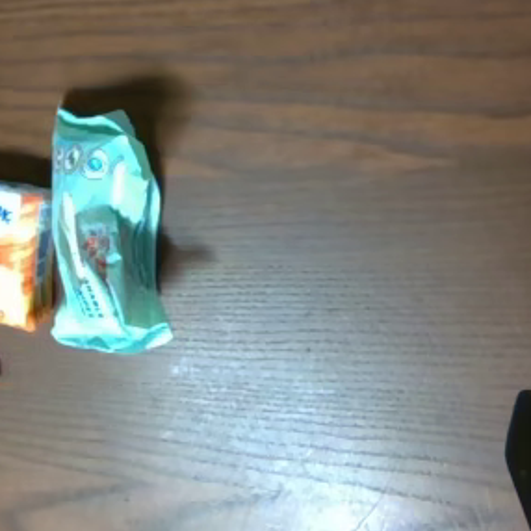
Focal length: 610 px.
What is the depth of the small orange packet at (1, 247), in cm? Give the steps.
True size ~ 7.4 cm
Edge pixels: (0, 323), (2, 182)
Size in pixels = sqrt((2 - 0)**2 + (323 - 182)**2) = 141 px
Distance from the camera = focal length * true size / size in pixels = 610 * 7.4 / 141 = 32.0 cm
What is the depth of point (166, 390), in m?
0.336
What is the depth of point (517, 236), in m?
0.274
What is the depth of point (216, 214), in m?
0.306
